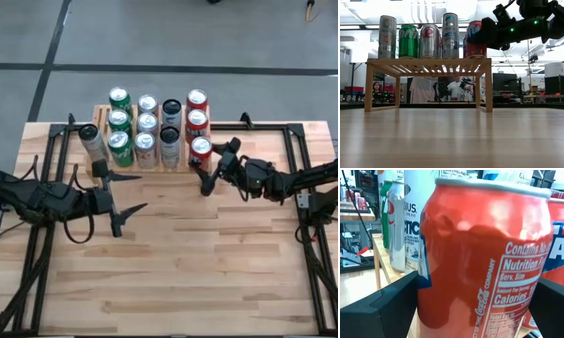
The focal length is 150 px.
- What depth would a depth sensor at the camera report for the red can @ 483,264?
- 57 mm
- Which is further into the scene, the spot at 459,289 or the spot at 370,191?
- The spot at 370,191
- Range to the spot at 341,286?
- 437 mm
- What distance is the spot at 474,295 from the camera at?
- 63 mm
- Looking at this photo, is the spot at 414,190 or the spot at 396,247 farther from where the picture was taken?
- The spot at 396,247
